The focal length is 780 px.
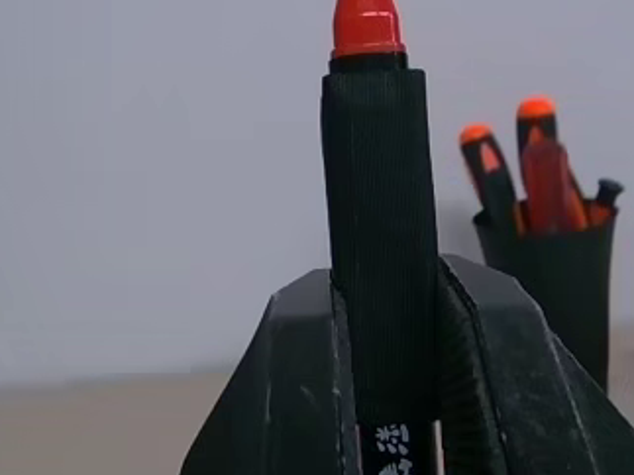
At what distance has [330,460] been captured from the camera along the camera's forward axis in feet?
0.21

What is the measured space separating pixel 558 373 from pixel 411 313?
0.03 m

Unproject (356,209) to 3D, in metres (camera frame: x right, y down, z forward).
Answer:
(0.005, -0.003, 0.094)

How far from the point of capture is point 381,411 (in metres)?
0.10

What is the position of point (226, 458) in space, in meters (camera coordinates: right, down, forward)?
(-0.008, 0.019, 0.068)

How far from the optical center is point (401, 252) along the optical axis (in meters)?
0.09

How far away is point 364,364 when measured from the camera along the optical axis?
0.310 ft

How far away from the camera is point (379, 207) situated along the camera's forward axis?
0.307 ft

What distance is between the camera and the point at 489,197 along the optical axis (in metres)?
0.46

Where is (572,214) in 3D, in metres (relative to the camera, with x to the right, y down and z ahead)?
(0.143, -0.013, 0.438)

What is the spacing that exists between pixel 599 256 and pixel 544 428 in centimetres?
40.3

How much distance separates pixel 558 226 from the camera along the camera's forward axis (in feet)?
1.44

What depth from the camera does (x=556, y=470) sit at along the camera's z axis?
62 millimetres

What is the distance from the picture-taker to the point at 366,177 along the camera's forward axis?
0.308ft
